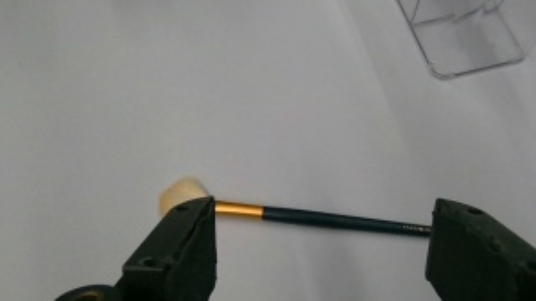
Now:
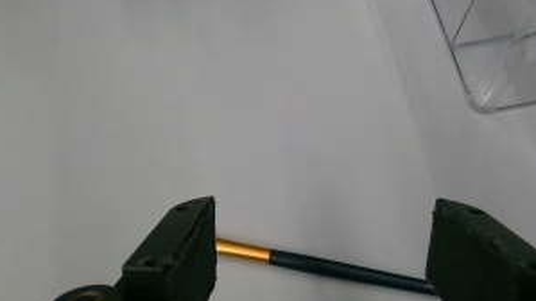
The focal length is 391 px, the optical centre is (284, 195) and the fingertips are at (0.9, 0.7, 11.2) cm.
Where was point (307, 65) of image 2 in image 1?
[284, 49]
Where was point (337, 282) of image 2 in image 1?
[327, 230]
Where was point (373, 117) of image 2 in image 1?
[347, 89]
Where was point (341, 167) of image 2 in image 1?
[322, 133]
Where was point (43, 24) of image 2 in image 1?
[40, 25]
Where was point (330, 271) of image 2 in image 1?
[320, 222]
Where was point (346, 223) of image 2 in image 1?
[330, 179]
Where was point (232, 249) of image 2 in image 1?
[227, 209]
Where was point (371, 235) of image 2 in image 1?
[353, 187]
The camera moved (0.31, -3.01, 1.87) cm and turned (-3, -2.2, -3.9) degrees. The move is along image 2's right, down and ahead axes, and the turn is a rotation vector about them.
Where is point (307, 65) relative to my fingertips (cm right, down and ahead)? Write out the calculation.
Match in image 1: (284, 49)
Lens distortion: small
Corrected for the turn = (284, 49) rotated by (3, 2.2, 3.9) degrees = (310, 26)
Disparity in y = 26 - 65 = -39 px
Pixels from centre = 26 - 195 = -169 px
Depth = (focal length * move down - pixels from centre * move ahead) / disparity = (391 * (-3.01) - (-169) * 1.87) / (-39) = (-1176.91 - (-316.03)) / (-39) = -860.88 / (-39) = 22.1 cm
Right of the camera = (x - centre x) * depth / focal length = (307 - 284) * 22.1 / 391 = 1.3 cm
Down from the camera = (y - centre y) * depth / focal length = (65 - 195) * 22.1 / 391 = -7.3 cm
From the fingertips = (right, down, depth) - fingertips = (1.3, -7.3, 22.1) - (0.9, 0.7, 11.2) = (0.4, -8.0, 10.9) cm
Between the fingers? no
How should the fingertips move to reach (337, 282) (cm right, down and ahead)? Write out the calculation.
Match in image 1: (327, 230)
Lens distortion: small
Corrected for the turn = (327, 230) rotated by (3, 2.2, 3.9) degrees = (340, 213)
Disparity in y = 213 - 282 = -69 px
Pixels from centre = 213 - 195 = 18 px
Depth = (focal length * move down - pixels from centre * move ahead) / disparity = (391 * (-3.01) - 18 * 1.87) / (-69) = (-1176.91 - 33.66) / (-69) = -1210.57 / (-69) = 17.5 cm
Right of the camera = (x - centre x) * depth / focal length = (337 - 284) * 17.5 / 391 = 2.4 cm
Down from the camera = (y - centre y) * depth / focal length = (282 - 195) * 17.5 / 391 = 3.9 cm
From the fingertips = (right, down, depth) - fingertips = (2.4, 3.9, 17.5) - (0.9, 0.7, 11.2) = (1.5, 3.2, 6.3) cm
Between the fingers? no
